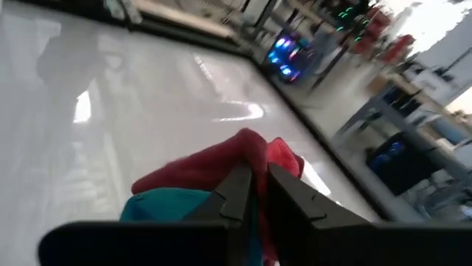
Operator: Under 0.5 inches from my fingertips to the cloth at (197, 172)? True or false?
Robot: False.
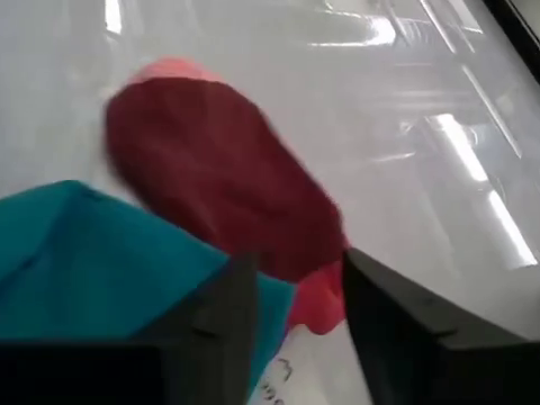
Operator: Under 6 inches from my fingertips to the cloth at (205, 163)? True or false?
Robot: True.
